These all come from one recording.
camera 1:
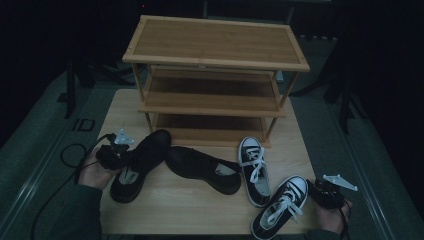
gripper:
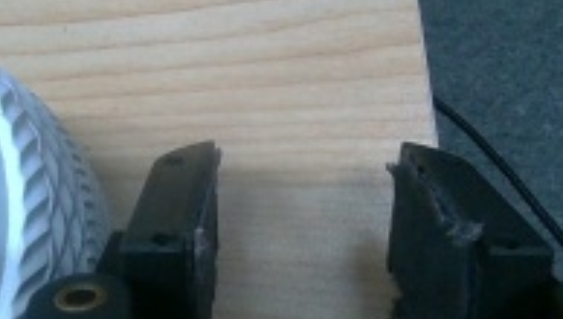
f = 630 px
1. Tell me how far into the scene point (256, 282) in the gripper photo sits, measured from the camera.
approx. 4.4 in
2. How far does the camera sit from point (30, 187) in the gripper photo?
approx. 3.1 in
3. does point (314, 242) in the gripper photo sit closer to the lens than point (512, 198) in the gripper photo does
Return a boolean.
true
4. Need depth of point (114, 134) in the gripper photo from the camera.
approx. 5.0 in
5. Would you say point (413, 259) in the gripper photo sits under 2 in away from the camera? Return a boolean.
false
